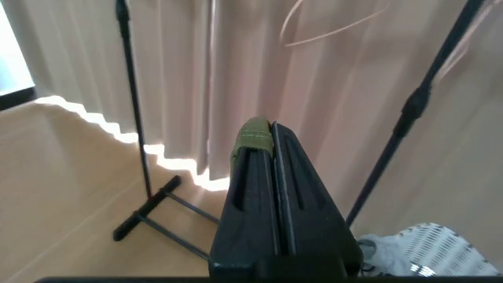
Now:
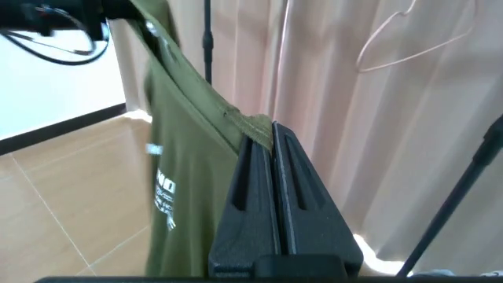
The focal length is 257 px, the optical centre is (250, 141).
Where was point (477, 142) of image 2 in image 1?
[396, 116]
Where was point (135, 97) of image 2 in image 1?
[47, 81]
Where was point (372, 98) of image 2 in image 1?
[305, 76]
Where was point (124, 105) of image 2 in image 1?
[33, 90]
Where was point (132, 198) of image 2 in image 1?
[52, 198]
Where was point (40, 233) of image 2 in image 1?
out of view
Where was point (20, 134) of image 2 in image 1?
out of view
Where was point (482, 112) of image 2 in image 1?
[400, 87]
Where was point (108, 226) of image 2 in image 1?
[22, 234]
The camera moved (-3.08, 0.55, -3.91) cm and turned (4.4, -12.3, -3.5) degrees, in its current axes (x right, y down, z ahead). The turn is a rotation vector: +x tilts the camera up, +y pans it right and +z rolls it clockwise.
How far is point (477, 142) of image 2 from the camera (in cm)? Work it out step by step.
In image 1: (396, 116)
Lens distortion: small
Without the rotation = (396, 116) rotated by (-4.4, 12.3, 3.5) degrees = (481, 146)
Parallax in x = 481 − 477 = 4 px, too small to triangulate
Depth ≈ 71.2 cm
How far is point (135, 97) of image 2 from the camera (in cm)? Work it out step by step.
In image 1: (47, 81)
Lens distortion: small
Without the rotation = (47, 81) rotated by (-4.4, 12.3, 3.5) degrees = (130, 99)
Parallax in x = 130 − 135 = -5 px, too small to triangulate
Depth ≈ 157.1 cm
